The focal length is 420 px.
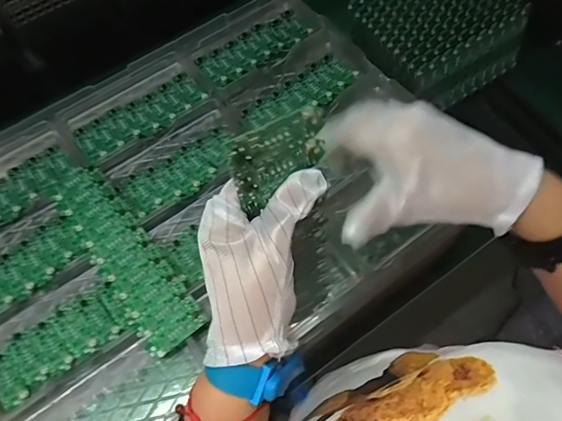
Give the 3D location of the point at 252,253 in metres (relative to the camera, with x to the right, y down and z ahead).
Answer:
(-0.016, 0.025, 0.239)

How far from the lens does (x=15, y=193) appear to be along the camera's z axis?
47.6 centimetres

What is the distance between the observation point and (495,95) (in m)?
0.69

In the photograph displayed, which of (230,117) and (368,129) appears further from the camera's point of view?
(230,117)

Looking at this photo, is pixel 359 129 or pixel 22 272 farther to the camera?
pixel 22 272

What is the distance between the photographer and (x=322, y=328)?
419mm

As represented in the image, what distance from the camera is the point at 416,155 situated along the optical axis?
0.850 feet

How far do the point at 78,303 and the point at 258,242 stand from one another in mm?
276

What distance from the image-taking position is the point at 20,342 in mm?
408

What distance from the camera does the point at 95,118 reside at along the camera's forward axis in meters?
0.52

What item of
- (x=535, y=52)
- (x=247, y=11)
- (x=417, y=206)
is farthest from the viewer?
(x=535, y=52)

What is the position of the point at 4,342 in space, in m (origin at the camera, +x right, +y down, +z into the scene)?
(-0.270, 0.129, 0.407)

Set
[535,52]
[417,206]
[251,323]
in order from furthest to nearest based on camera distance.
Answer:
[535,52] → [417,206] → [251,323]

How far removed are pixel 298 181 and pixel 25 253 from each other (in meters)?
0.35

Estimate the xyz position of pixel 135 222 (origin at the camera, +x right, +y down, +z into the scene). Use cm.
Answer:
(-15.4, 1.3, 44.0)

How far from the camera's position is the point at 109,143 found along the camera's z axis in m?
0.50

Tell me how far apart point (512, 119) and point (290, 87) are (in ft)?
1.34

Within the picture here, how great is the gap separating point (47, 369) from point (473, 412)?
37.4 cm

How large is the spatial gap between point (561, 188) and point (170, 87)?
44.3cm

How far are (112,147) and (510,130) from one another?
620mm

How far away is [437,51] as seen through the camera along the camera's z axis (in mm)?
611

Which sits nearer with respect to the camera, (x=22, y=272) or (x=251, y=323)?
(x=251, y=323)

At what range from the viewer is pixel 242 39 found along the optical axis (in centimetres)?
56.3
